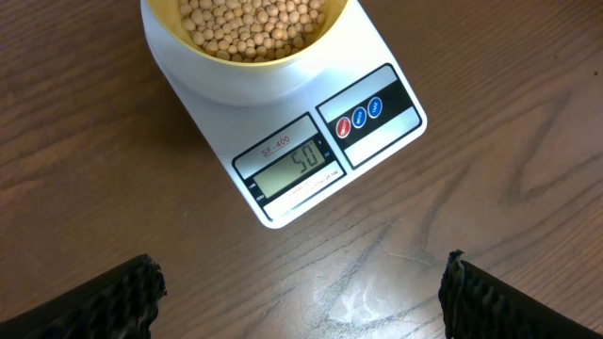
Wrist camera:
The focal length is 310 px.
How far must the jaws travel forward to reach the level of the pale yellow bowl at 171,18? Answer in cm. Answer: approx. 12.2 cm
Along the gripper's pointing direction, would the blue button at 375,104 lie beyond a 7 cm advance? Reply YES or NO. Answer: YES
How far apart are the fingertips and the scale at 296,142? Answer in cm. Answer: approx. 13.9 cm
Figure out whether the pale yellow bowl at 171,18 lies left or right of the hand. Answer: left
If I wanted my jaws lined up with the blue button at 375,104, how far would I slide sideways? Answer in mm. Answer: 54 mm right
